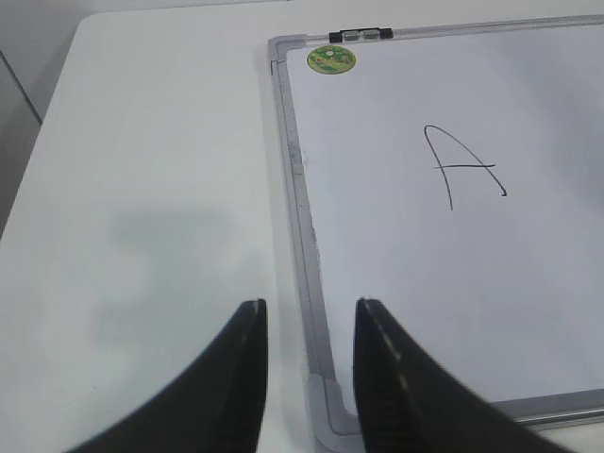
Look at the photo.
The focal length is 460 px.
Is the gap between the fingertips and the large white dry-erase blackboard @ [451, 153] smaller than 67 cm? yes
